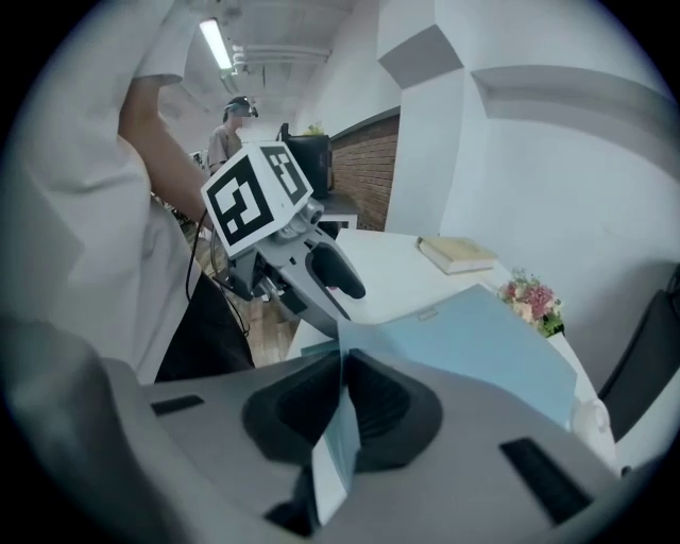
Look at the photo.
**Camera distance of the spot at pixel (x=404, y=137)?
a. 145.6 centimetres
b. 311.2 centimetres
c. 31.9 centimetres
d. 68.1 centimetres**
d

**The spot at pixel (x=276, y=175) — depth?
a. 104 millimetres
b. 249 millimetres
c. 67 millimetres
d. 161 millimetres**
a

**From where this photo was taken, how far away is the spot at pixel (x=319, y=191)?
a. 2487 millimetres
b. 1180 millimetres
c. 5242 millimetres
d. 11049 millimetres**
b

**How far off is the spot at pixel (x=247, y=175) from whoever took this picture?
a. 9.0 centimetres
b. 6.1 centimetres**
a

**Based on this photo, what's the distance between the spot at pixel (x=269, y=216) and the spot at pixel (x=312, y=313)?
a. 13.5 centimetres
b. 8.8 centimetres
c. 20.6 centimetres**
b

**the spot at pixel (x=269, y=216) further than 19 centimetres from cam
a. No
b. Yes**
a

